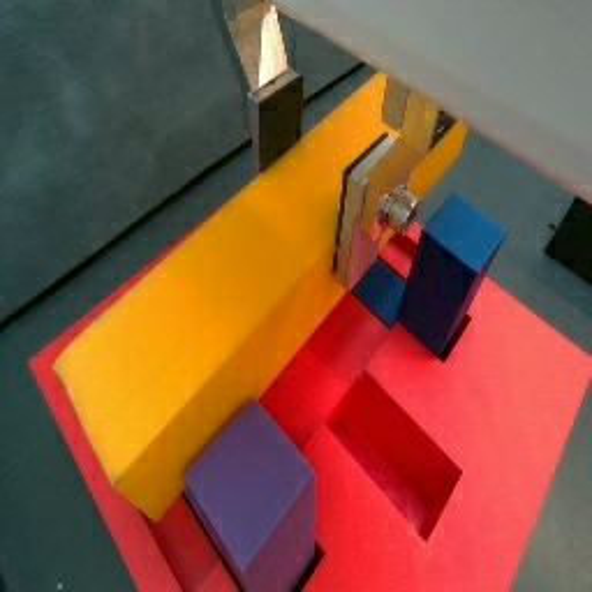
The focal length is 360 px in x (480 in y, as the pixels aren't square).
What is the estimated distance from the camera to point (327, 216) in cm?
13.0

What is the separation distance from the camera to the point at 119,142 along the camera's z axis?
0.314m

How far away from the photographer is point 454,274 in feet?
0.563

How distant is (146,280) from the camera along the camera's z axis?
11.6 cm

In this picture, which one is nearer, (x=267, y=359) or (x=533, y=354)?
(x=267, y=359)

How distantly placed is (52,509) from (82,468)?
6.8cm

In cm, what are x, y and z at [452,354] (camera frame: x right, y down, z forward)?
(9.3, 2.4, 20.6)

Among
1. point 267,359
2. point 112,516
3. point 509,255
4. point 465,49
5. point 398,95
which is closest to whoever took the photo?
point 465,49

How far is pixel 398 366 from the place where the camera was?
0.203 metres

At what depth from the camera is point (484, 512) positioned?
0.167 metres

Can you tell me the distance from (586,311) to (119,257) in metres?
0.389

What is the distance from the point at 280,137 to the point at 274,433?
0.082 metres

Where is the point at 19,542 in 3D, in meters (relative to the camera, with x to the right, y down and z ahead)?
(-0.155, 0.105, 0.207)

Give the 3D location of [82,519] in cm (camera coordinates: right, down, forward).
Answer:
(-12.3, 9.8, 21.3)

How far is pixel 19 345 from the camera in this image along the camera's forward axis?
10.62 inches

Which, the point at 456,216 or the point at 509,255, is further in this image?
the point at 509,255

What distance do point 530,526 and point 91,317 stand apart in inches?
9.62

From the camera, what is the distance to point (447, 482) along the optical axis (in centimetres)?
18.8

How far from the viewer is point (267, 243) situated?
124mm

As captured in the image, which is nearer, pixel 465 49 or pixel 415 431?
pixel 465 49

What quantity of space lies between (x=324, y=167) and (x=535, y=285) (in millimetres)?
252

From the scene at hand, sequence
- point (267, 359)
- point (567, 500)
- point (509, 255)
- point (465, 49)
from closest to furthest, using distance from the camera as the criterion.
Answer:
1. point (465, 49)
2. point (267, 359)
3. point (567, 500)
4. point (509, 255)

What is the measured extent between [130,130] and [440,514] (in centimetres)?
32.0
